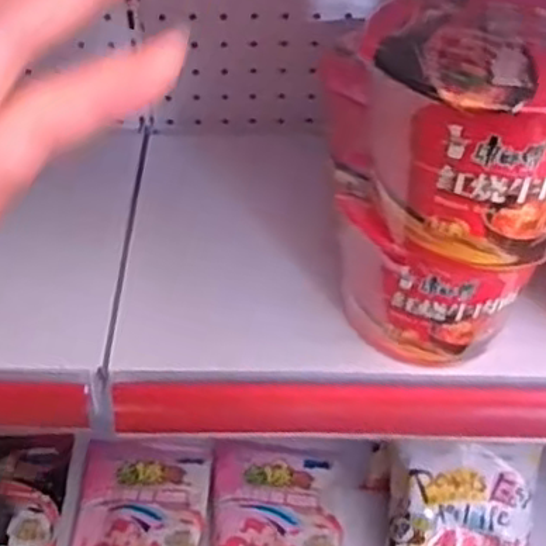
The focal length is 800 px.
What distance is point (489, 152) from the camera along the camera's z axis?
36.7 centimetres

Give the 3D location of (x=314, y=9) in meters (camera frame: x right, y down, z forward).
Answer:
(0.032, -0.208, 0.640)

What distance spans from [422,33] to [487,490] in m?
0.45

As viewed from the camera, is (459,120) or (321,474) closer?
(459,120)

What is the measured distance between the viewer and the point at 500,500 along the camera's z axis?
27.88 inches

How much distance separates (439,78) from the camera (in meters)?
0.36

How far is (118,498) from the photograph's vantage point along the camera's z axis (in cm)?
78.4

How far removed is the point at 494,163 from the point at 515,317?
0.18 m

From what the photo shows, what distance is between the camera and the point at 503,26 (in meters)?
0.41

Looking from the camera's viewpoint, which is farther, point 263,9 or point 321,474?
point 321,474

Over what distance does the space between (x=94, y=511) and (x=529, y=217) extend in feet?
1.80

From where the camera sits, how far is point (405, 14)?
416 millimetres

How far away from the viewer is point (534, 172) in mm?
374

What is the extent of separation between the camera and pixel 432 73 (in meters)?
0.37

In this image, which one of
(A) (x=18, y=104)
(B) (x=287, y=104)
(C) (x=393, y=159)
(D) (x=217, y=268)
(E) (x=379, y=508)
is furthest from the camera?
(E) (x=379, y=508)

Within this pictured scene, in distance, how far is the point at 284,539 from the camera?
75.5 cm

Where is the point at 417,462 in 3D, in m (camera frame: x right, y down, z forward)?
(0.128, 0.168, 0.719)

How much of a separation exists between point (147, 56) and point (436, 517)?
615mm

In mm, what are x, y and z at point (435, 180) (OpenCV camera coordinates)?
(78, -44, 390)

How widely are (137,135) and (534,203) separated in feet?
1.33

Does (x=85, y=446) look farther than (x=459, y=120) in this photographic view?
Yes

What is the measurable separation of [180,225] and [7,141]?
0.42m

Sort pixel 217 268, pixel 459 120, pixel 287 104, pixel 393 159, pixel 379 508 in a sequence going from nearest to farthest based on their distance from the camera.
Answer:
1. pixel 459 120
2. pixel 393 159
3. pixel 217 268
4. pixel 287 104
5. pixel 379 508
